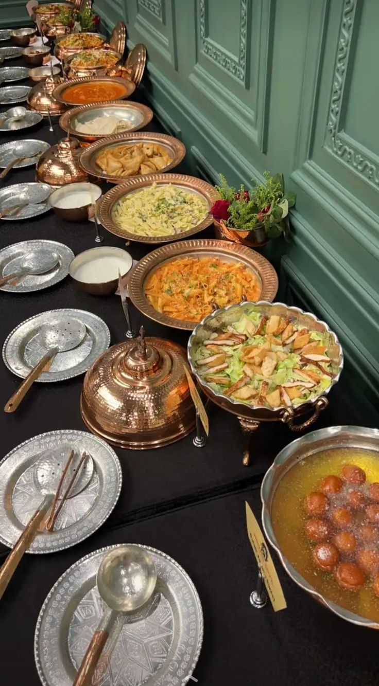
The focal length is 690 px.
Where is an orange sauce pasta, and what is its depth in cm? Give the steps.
Position in the image: (199, 286)
Endpoints: (145, 291), (257, 281)
Size in the image = sqrt((257 - 145)**2 + (291 - 281)**2) = 112 px
Physical size ~ 33.3 cm
Distance from the camera = focal length * physical size / size in the image = 690 * 33.3 / 112 = 205.2 cm
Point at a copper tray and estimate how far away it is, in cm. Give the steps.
Position in the image: (196, 251)
Endpoints: (127, 285), (268, 260)
Size in the image = sqrt((268 - 127)**2 + (285 - 260)**2) = 143 px
Physical size ~ 42.5 cm
Distance from the camera = focal length * physical size / size in the image = 690 * 42.5 / 143 = 205.1 cm
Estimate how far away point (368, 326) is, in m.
1.762
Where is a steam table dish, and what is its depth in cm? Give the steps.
Position in the image: (266, 363)
Endpoints: (188, 343), (337, 380)
Size in the image = sqrt((337 - 188)**2 + (380 - 343)**2) = 154 px
Physical size ~ 37.5 cm
Distance from the camera = focal length * physical size / size in the image = 690 * 37.5 / 154 = 168.0 cm
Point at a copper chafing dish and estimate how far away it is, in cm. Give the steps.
Position in the image: (260, 412)
Endpoints: (218, 310), (310, 424)
Size in the image = sqrt((310 - 218)**2 + (424 - 310)**2) = 146 px
Physical size ~ 35.2 cm
Distance from the camera = focal length * physical size / size in the image = 690 * 35.2 / 146 = 166.4 cm
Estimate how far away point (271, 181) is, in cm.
202.2
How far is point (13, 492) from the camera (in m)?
1.625
